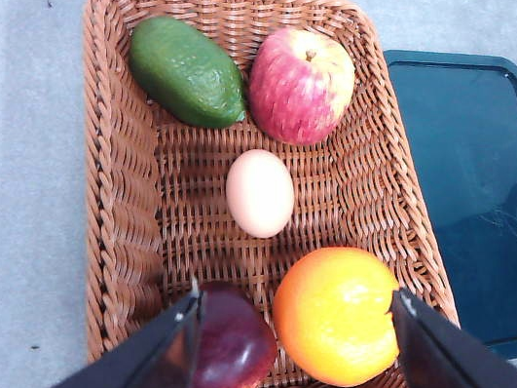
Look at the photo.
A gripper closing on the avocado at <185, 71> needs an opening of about 5.4 cm.
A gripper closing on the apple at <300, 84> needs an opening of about 6.8 cm.
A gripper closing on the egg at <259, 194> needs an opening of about 4.3 cm.
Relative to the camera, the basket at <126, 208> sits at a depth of 24.9 cm.
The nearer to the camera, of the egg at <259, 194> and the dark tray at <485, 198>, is the egg.
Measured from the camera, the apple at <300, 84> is 27.5 cm away.
